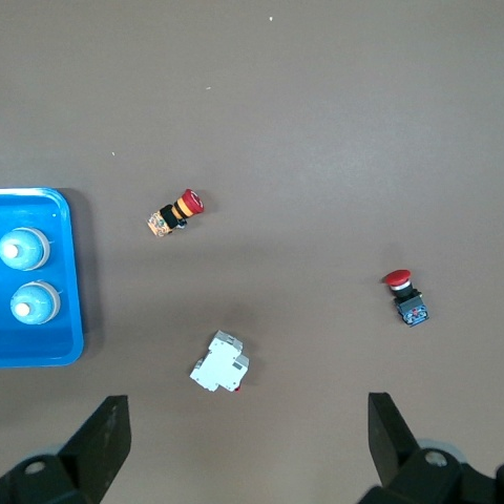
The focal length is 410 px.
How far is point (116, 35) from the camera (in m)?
0.565
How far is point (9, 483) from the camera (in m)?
0.099
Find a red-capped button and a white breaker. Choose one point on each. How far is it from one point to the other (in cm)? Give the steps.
Red-capped button: pixel (397, 277), depth ~ 57.6 cm
White breaker: pixel (223, 368), depth ~ 59.4 cm
Offset across the image ~ 28.3 cm
Depth offset = 59.4 - 57.6 = 1.8 cm
Distance = sqrt(offset across the image**2 + depth offset**2) = sqrt(28.3**2 + 1.8**2) = 28.4 cm
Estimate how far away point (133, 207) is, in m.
0.599
